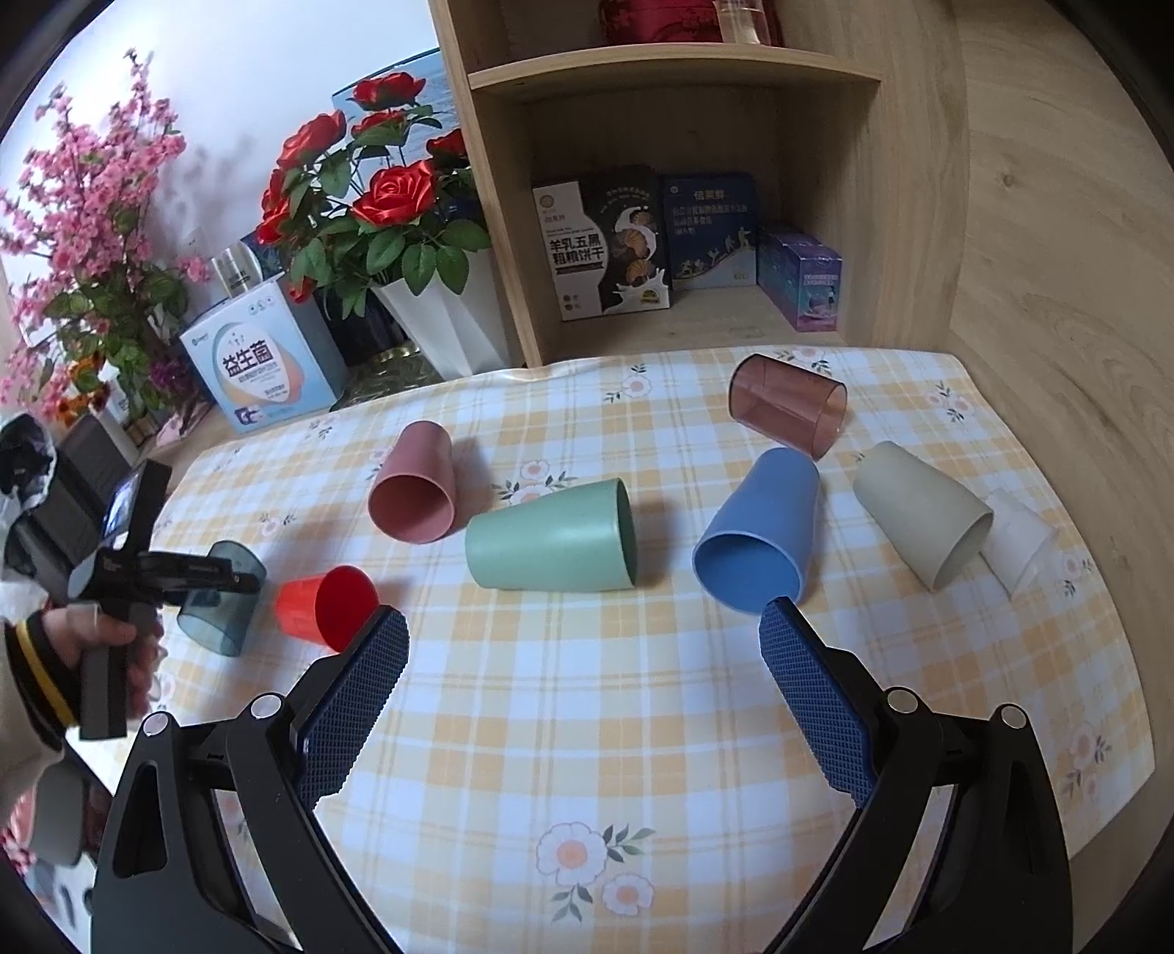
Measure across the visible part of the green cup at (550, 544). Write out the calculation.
Actual size ≈ 6.1 cm
Endpoints: (543, 497), (557, 591)
Apparent size = √((557 - 543)² + (591 - 497)²) = 95 px
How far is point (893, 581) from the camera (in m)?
0.259
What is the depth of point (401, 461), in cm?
34.0
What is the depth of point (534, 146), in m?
0.583
